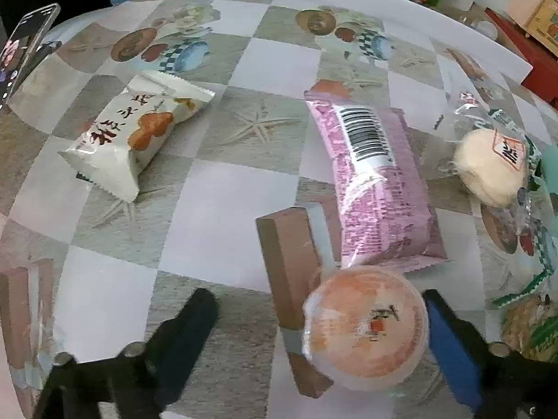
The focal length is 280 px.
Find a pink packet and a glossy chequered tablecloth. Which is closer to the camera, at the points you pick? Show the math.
Pink packet: pixel (373, 181), depth ≈ 12.4 cm
Glossy chequered tablecloth: pixel (243, 186), depth ≈ 14.7 cm
Compare the depths: 12.4 < 14.7
Closer: pink packet
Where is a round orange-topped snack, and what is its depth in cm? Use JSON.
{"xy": [366, 327], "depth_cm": 9.0}
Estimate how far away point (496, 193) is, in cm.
15.5
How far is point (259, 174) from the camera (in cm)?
15.2
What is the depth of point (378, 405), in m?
0.112
